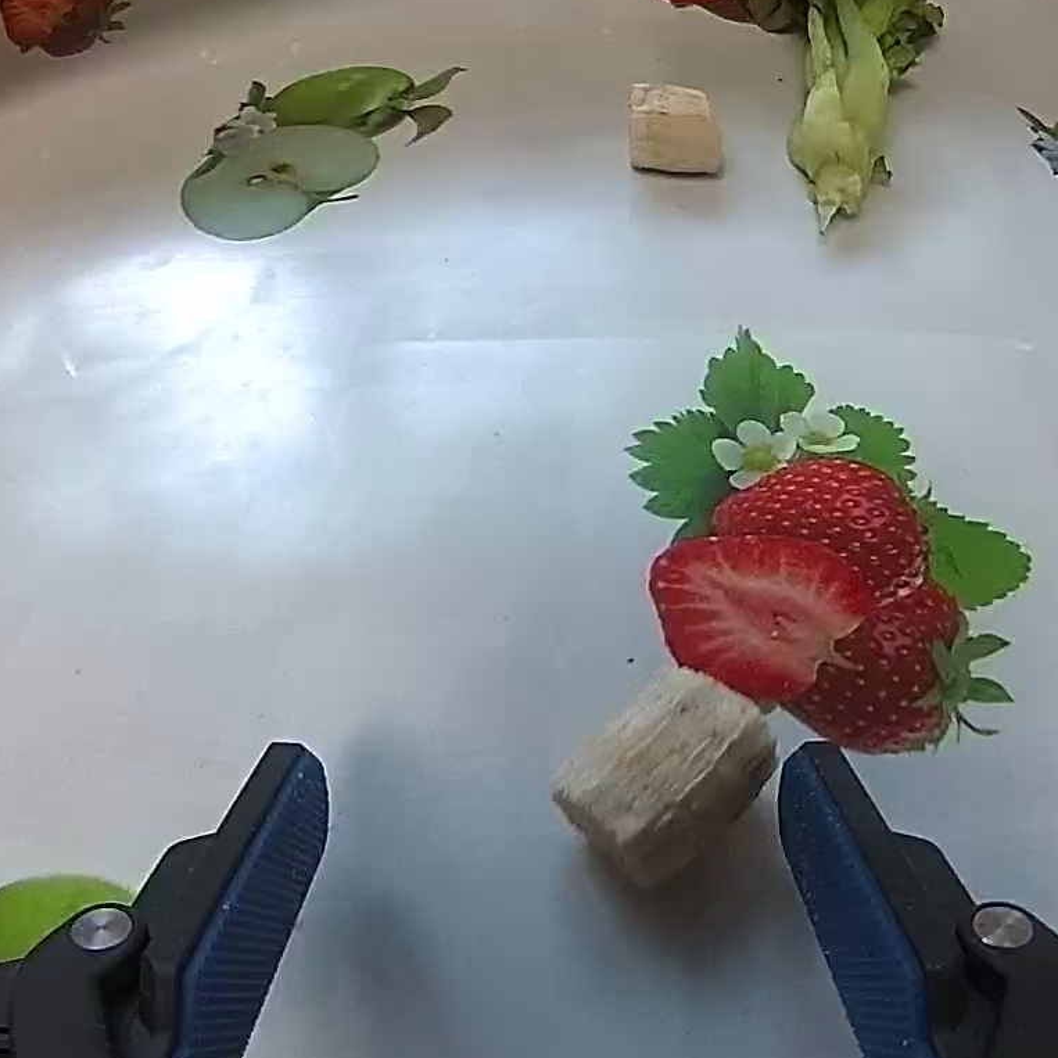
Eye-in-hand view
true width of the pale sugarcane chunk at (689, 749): 3 cm
